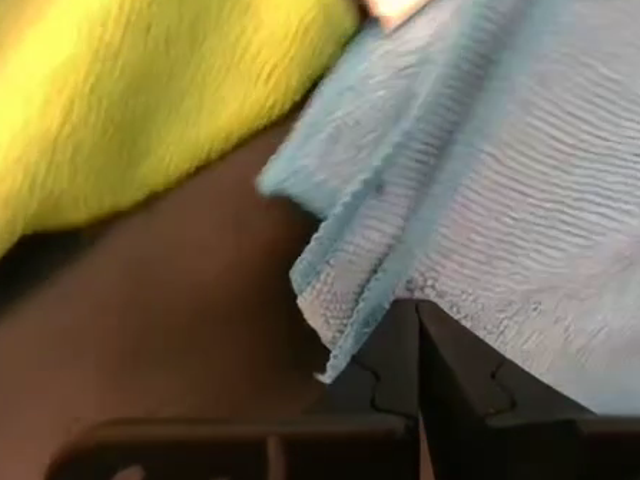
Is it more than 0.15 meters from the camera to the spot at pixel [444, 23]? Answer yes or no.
No.
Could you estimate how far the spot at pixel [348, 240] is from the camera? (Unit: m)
0.109 meters.
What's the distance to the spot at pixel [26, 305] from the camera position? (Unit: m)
0.111 meters.
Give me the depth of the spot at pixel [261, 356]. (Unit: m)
0.112 meters.
